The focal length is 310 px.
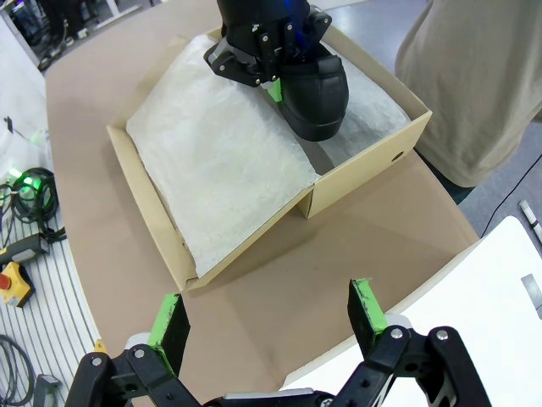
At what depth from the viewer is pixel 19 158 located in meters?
0.597

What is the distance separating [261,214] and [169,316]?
25.5 centimetres

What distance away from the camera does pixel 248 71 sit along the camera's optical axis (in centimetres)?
27.0

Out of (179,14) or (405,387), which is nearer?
(405,387)

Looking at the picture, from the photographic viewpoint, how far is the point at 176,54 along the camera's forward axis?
44.9cm

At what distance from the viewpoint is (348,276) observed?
1.359 ft

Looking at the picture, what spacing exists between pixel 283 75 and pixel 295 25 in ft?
0.192

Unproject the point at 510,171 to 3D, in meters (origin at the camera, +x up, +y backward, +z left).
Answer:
(0.208, -1.318, -1.310)

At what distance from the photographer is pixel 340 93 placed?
28.6 cm

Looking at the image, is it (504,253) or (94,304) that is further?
(94,304)

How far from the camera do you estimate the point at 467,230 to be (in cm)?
42.5

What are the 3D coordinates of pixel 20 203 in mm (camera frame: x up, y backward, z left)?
(14, -588, 628)

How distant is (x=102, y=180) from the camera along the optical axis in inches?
19.49

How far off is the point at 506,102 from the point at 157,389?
0.598 m

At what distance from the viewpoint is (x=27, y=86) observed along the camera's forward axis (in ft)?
4.347

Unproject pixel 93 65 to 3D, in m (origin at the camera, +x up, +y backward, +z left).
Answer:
(0.362, -0.625, 0.449)

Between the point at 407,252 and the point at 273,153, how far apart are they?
0.802 feet

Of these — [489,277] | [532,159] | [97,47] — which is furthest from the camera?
[532,159]

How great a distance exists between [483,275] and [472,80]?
1.158ft

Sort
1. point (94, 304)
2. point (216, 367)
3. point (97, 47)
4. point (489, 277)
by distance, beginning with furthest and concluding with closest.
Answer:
point (97, 47) > point (94, 304) > point (216, 367) > point (489, 277)

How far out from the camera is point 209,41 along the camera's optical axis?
0.438 m

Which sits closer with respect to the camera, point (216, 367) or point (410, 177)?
point (216, 367)

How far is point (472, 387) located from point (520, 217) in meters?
1.698
